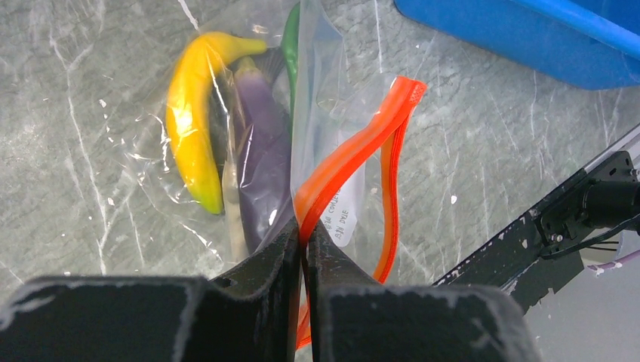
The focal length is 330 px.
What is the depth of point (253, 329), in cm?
5.1
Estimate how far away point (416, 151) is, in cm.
36.7
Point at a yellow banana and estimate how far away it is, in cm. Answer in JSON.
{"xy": [216, 48], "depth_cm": 27.5}
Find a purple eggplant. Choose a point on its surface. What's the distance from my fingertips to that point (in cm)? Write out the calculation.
Where the fingertips would meet: at (305, 221), depth ≈ 14.9 cm
Purple eggplant: at (263, 137), depth ≈ 29.3 cm
Forward = object depth − fingertip depth = 29.3 − 14.9 = 14.4 cm
Right of the fingertips ≈ -4.4 cm
Down from the fingertips ≈ -5.8 cm
Straight-line distance = √(forward² + right² + down²) = √(14.4² + (-4.4)² + (-5.8)²) = 16.1 cm
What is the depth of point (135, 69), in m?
0.276
